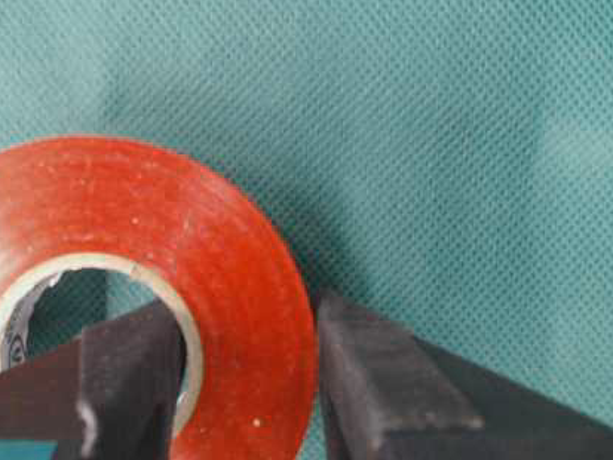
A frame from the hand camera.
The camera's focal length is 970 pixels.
In this picture, how far from the camera is the surface at (113, 61)?
Roughly 17.0cm.
How far does the camera sit from the surface at (517, 153)?
Roughly 17.1cm.
What's the length of the vector from the surface at (478, 190) to the surface at (175, 189)?
Roughly 5.9cm.
